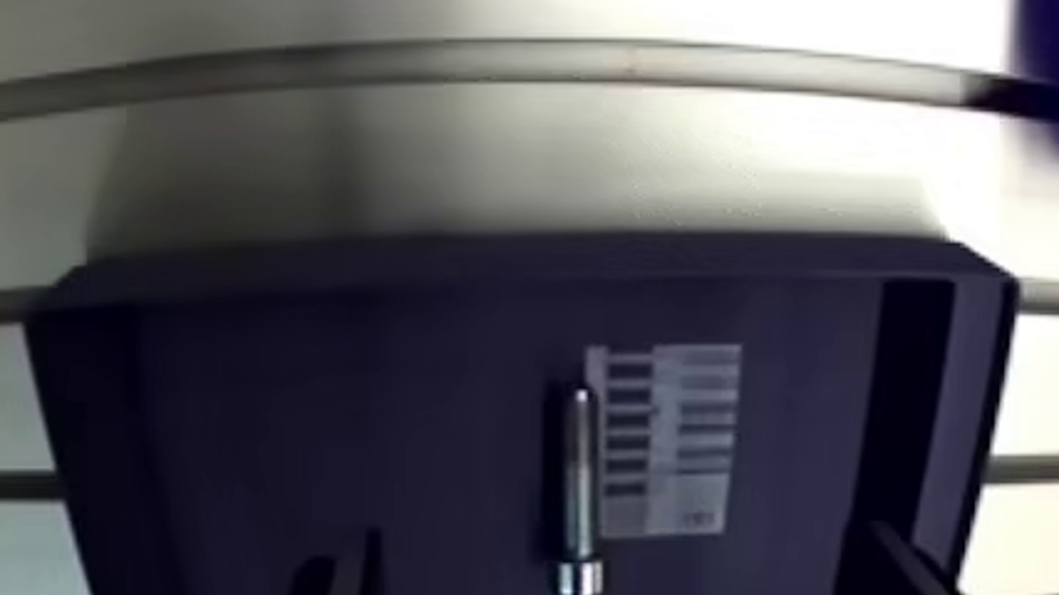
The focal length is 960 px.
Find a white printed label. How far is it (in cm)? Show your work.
Location: (665, 385)
Edges: (601, 441), (735, 441)
Span in pixels = 735 - 601 = 134 px
True span: about 3.2 cm
Distance = focal length * true span / span in pixels = 960 * 3.2 / 134 = 22.9 cm
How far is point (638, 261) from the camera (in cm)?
18.4
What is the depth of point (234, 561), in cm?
23.7
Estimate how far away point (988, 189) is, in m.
0.195
